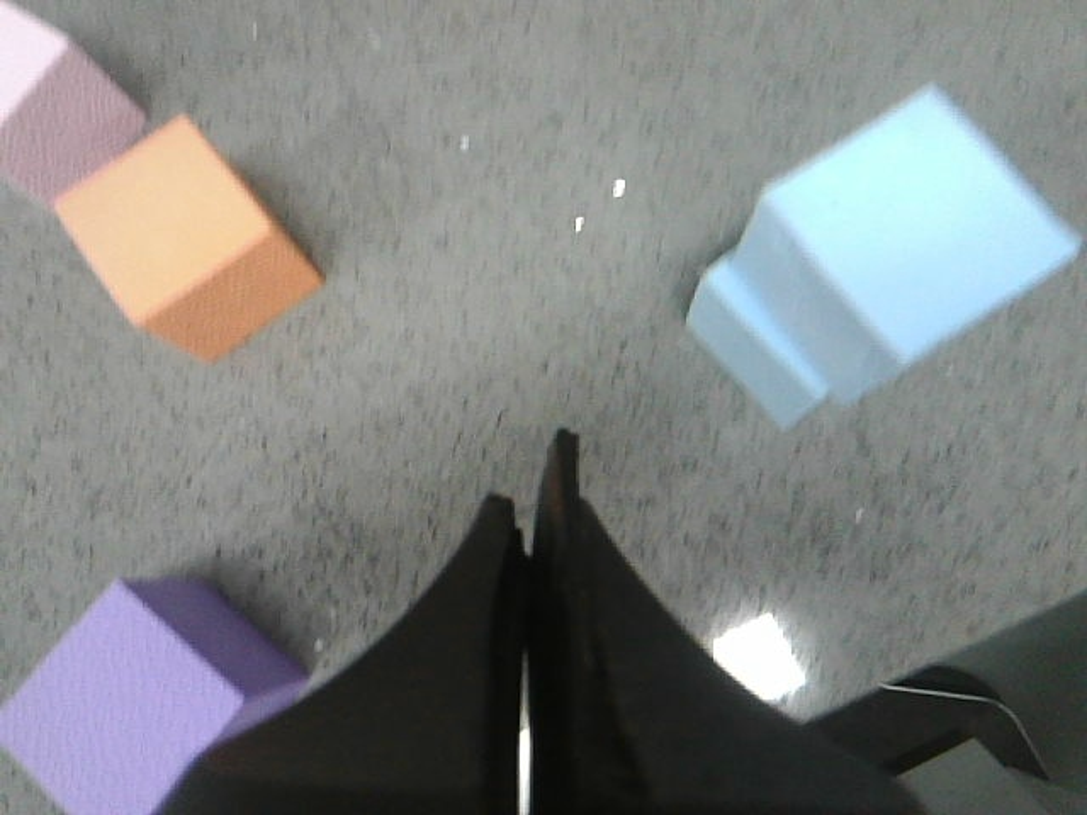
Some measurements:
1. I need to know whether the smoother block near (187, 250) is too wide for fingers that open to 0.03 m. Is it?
yes
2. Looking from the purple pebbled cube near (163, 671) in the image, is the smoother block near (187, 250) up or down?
up
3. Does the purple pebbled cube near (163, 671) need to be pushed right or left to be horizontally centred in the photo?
right
